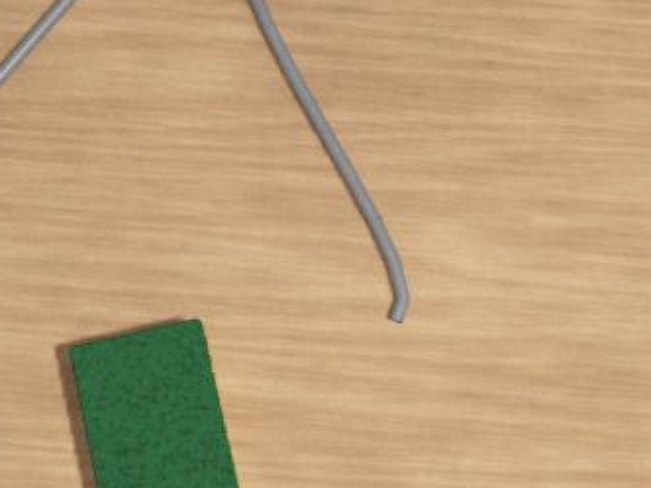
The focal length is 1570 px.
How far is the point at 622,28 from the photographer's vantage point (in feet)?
2.329

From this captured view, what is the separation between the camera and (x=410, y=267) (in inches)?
26.98

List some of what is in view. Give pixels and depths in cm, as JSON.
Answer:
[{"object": "sponge", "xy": [157, 436], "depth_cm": 64.1}]

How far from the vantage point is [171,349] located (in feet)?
2.129

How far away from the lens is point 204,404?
25.38 inches

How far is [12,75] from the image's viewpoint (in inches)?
27.52

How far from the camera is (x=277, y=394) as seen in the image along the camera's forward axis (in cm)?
67.3

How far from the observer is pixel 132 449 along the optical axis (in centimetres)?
64.0
